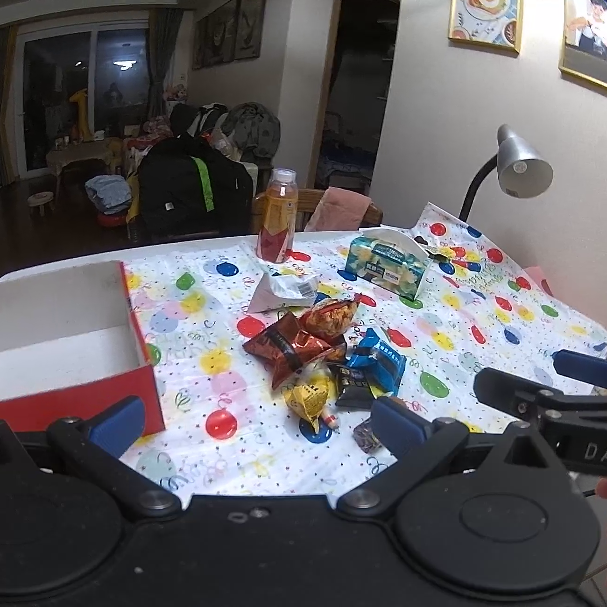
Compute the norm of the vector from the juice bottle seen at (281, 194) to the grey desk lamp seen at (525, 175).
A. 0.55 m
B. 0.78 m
A. 0.55 m
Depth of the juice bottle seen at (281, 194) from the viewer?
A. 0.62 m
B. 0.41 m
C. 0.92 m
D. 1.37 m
A. 0.62 m
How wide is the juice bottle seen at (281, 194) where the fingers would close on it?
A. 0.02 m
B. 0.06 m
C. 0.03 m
B. 0.06 m
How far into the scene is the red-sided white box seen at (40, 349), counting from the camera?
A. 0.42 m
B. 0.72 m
A. 0.42 m
